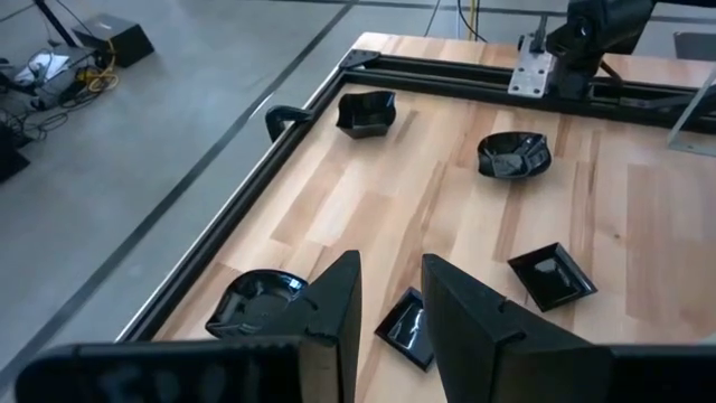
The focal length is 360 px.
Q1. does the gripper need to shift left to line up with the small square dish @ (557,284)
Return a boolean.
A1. False

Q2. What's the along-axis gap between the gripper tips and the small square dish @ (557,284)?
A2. Around 22.1 centimetres.

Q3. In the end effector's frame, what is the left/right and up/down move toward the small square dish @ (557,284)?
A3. Right: 18.9 centimetres / down: 14.6 centimetres.

